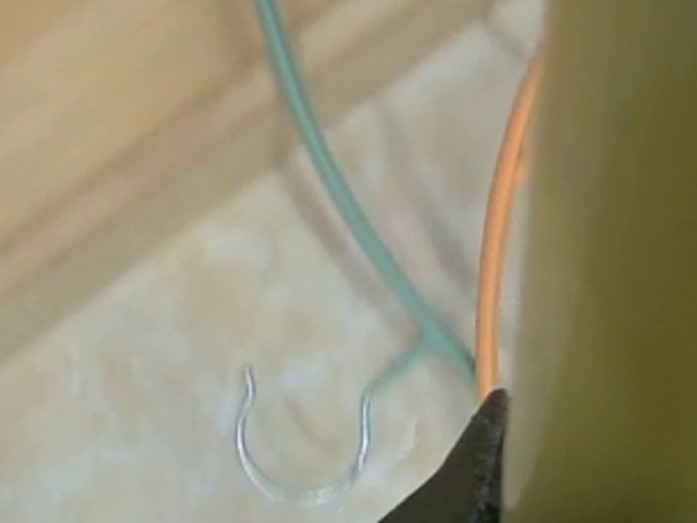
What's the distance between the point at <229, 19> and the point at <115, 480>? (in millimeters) 189 mm.
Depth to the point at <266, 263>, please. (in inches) 16.0 in.
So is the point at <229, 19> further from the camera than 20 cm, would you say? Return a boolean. True
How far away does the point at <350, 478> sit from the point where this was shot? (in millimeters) 388 mm.
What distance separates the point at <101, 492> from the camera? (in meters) 0.415 m.
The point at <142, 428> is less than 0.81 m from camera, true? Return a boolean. True
